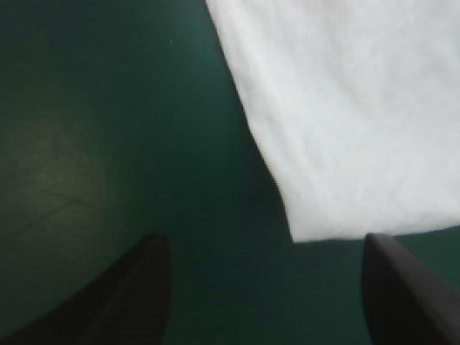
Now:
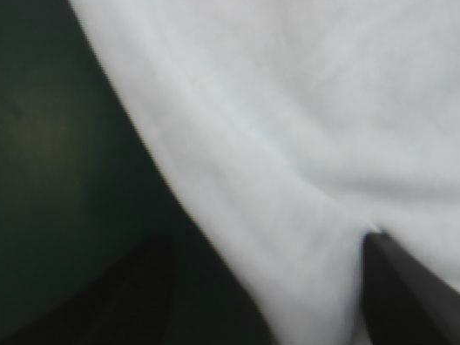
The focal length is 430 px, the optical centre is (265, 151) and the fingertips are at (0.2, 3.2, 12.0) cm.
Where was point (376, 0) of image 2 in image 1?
[380, 26]
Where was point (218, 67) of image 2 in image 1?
[293, 61]
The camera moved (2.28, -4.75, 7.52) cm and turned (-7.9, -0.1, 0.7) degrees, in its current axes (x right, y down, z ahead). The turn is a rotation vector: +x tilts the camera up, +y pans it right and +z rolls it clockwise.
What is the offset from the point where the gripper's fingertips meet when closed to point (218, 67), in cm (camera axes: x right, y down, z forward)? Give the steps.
Same point in image 1: (293, 61)
Lens distortion: small
With the camera's turn undone = (293, 61) rotated by (7.9, 0.1, -0.7) degrees = (293, -4)
Shift in x = 293 - 218 = 75 px
Pixels from centre = 293 - 265 = 28 px
Depth = (focal length * move right - pixels from centre * move ahead) / shift = (430 * 2.28 - 28 * 7.52) / 75 = (980.4 - 210.56) / 75 = 769.84 / 75 = 10.3 cm
Right of the camera = (x - centre x) * depth / focal length = (218 - 265) * 10.3 / 430 = -1.1 cm
Down from the camera = (y - centre y) * depth / focal length = (67 - 151) * 10.3 / 430 = -2.0 cm
From the fingertips = (right, down, depth) - fingertips = (-1.1, -2.0, 10.3) - (0.2, 3.2, 12.0) = (-1.3, -5.2, -1.7) cm
Would closing now pinch that exact spot? no
